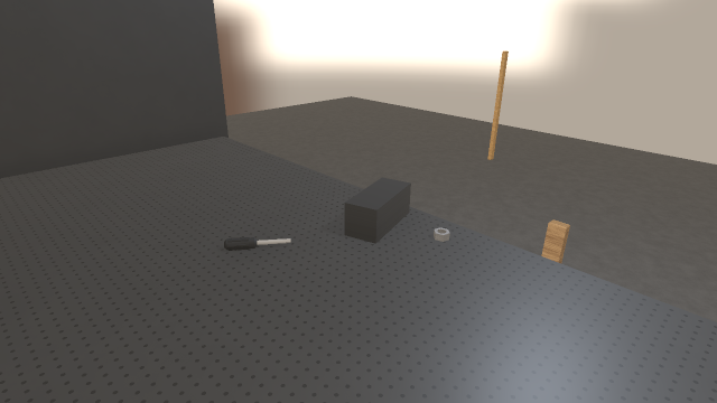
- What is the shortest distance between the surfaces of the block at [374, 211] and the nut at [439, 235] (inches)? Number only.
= 2.3
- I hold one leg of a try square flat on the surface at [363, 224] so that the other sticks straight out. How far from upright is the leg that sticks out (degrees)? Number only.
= 90
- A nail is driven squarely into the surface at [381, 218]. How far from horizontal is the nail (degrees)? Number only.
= 0
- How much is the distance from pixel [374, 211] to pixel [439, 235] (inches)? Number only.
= 3.8
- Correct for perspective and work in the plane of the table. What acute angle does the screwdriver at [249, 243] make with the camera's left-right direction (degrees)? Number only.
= 9
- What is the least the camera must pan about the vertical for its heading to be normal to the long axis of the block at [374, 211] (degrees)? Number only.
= 61
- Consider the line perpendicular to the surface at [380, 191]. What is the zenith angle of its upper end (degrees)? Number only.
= 0
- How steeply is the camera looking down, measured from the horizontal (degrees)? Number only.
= 23
